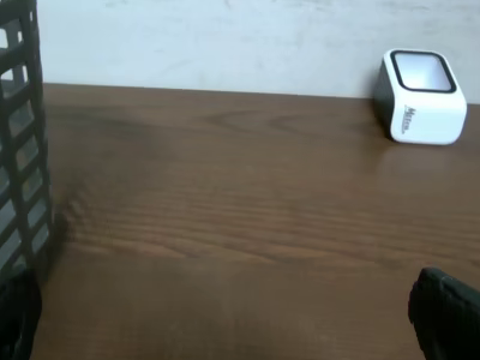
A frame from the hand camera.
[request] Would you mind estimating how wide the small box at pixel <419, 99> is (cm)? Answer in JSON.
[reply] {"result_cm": 11.6}
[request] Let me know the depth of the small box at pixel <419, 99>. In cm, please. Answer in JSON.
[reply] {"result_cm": 45.2}
